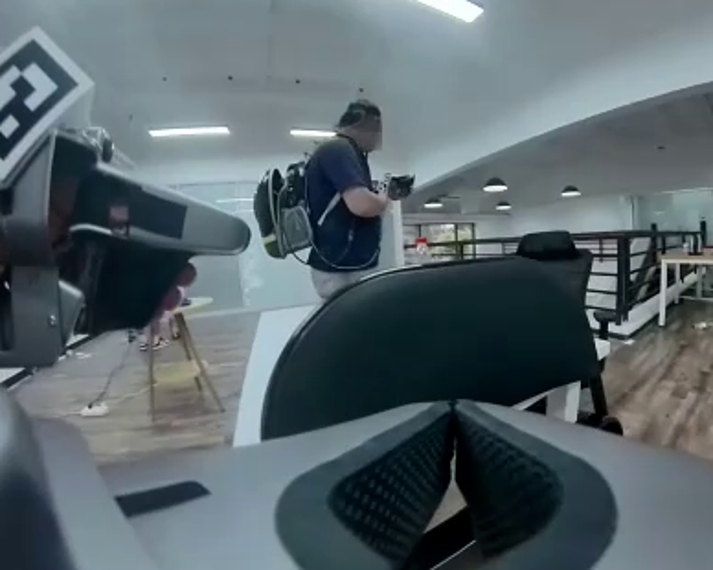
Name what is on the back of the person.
A backpack

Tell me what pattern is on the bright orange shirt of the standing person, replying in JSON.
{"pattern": null, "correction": "The standing person's shirt is dark navy, not bright orange, and no clear pattern is visible on it."}

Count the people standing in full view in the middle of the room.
One person

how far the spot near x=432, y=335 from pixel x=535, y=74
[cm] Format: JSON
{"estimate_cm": 364.6}

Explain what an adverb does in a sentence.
An adverb modifies a verb, an adjective or another adverb, often telling how, when or where something happens.

